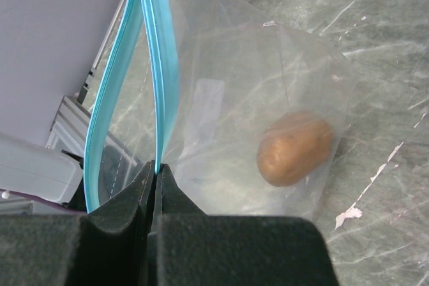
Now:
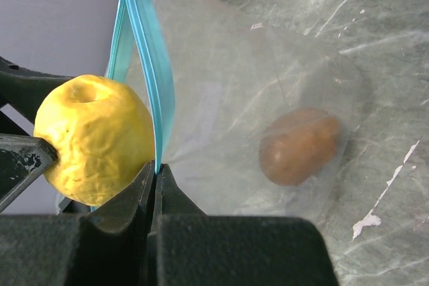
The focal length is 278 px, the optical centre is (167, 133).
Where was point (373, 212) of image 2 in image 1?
[355, 206]
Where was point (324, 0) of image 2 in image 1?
[329, 4]
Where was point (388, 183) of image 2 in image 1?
[372, 179]
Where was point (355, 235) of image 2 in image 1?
[337, 226]
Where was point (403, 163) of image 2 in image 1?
[387, 162]
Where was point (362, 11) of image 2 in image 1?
[364, 18]
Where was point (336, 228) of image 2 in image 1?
[319, 219]
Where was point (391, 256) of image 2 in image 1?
[368, 246]
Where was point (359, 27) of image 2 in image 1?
[359, 32]
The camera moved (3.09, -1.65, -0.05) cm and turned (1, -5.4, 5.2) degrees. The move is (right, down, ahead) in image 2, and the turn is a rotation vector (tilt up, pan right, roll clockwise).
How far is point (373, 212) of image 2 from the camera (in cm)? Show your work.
Match in image 1: (355, 206)
Lens distortion: small
Corrected for the turn = (355, 206) rotated by (-1, 5.4, -5.2) degrees = (404, 197)
Parallax in x = 404 - 373 = 31 px
Pixels from centre = 404 - 167 = 237 px
Depth = (focal length * move right - pixels from centre * move ahead) / parallax = (278 * 3.09 - 237 * (-0.05)) / 31 = (859.02 - (-11.85)) / 31 = 870.87 / 31 = 28.1 cm
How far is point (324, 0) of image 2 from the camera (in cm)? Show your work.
Match in image 1: (329, 4)
Lens distortion: small
Corrected for the turn = (329, 4) rotated by (-1, 5.4, -5.2) degrees = (351, -14)
Parallax in x = 351 - 324 = 27 px
Pixels from centre = 351 - 167 = 184 px
Depth = (focal length * move right - pixels from centre * move ahead) / parallax = (278 * 3.09 - 184 * (-0.05)) / 27 = (859.02 - (-9.2)) / 27 = 868.22 / 27 = 32.2 cm
